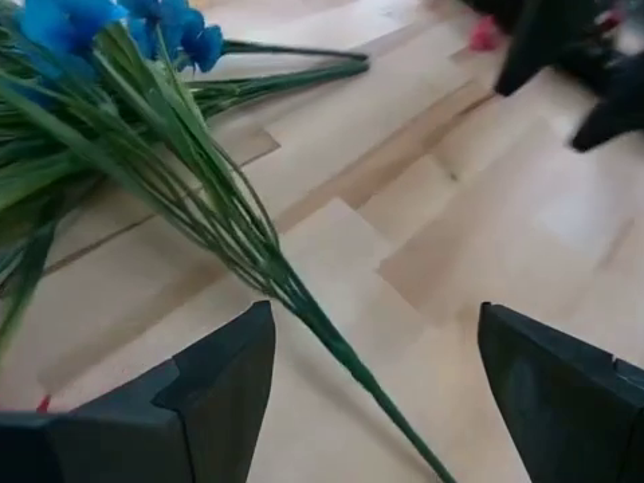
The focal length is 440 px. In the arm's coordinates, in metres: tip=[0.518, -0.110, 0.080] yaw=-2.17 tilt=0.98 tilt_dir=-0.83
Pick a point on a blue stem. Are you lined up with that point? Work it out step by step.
Blue stem: pixel (311, 322)
Spot straight below the gripper: (303, 401)
Error right in the picture ≈ -0.004 m
Error up in the picture ≈ 0.024 m
Picture right, in the arm's axes = (cos(yaw), sin(yaw)) = (cos(-2.17), sin(-2.17)) = (-0.564, -0.826)
Picture up, in the arm's axes = (-sin(yaw), cos(yaw)) = (0.826, -0.564)
Move = error right × picture right + error up × picture up = -0.004 × (-0.564, -0.826) + 0.024 × (0.826, -0.564) = (0.022, -0.010) m
Target = tip + move = (0.518, -0.110) + (0.022, -0.010) = (0.540, -0.120) m
Length of the move = √(0.022² + (-0.010)²) = 0.024 m
Lined up (within 0.02 m)? 0.024 ≥ 0.02, so no
